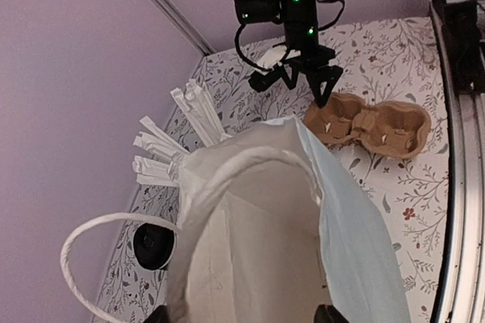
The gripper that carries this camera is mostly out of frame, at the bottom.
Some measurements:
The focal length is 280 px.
(1) How far to the left or right of where the gripper is pointing is the brown cardboard cup carrier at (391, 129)? Reply in plain English.
Solution: The left-right offset of the brown cardboard cup carrier with respect to the end effector is 23.5 cm to the right.
(2) Measured only along the gripper's pointing direction, how far away from the fingertips is the brown cardboard cup carrier? Reply in plain English.
Solution: Depth-wise, along the approach, the brown cardboard cup carrier lies in front of the fingers by 33.7 cm.
